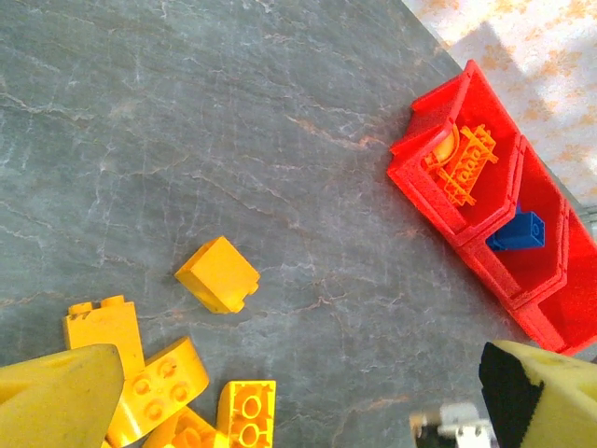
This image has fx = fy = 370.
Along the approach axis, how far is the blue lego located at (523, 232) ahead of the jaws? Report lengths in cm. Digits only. 30.6
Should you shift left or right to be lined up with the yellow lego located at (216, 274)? left
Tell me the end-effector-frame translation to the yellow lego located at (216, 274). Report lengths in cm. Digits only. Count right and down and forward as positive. -5.1, 5.6, 12.3
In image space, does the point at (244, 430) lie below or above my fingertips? below
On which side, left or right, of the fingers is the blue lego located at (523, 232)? right
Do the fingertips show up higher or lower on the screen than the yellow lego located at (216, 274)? lower
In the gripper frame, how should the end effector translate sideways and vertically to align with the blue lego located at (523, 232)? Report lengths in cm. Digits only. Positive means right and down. 25.7, 11.8
